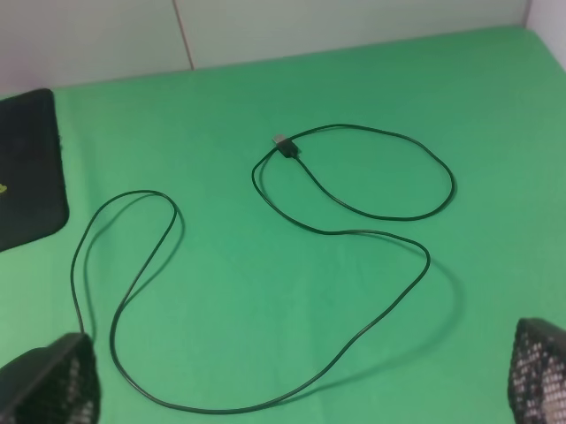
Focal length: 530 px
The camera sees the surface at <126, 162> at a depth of 544 mm.
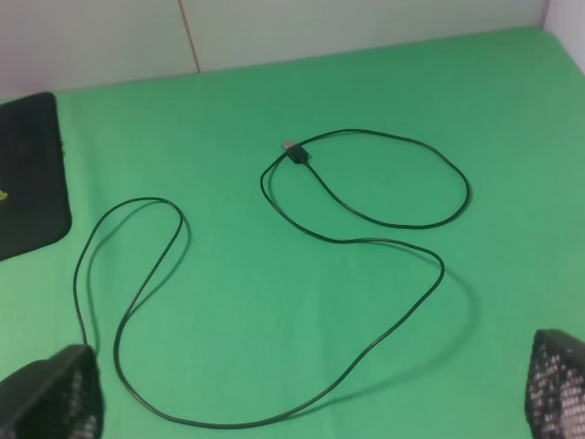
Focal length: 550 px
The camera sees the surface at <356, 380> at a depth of 369 mm.
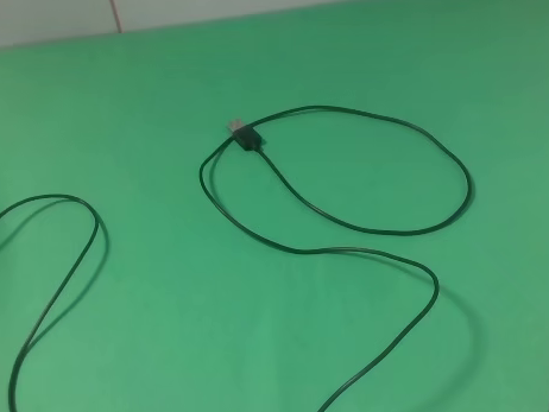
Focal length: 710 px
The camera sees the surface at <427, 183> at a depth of 484 mm.
